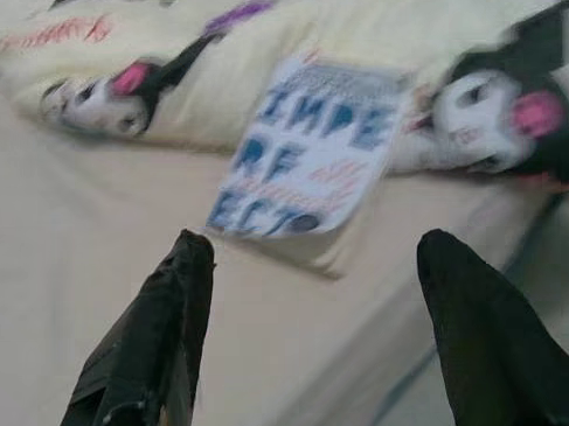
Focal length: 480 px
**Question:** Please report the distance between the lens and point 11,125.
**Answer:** 60.0 cm

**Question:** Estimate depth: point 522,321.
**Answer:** 7.5 cm

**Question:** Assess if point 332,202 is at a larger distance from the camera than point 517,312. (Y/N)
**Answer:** Y

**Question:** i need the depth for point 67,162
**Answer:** 54.4 cm

